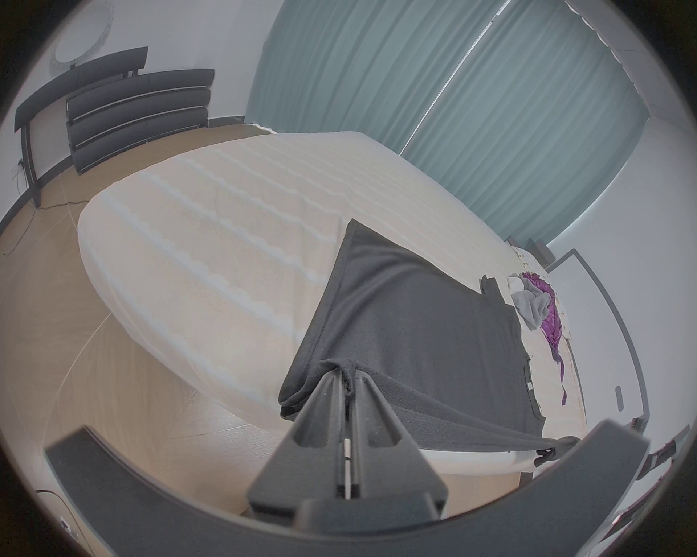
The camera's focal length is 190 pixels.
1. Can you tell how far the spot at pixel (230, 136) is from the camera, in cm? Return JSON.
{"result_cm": 118.1}
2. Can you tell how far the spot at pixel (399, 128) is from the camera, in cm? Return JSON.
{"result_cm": 125.6}
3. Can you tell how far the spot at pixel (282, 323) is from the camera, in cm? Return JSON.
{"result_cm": 19.0}
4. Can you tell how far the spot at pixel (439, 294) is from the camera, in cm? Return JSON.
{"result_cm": 33.1}
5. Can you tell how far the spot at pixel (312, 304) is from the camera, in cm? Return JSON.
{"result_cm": 21.9}
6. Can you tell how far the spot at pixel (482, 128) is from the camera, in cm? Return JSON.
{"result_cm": 101.2}
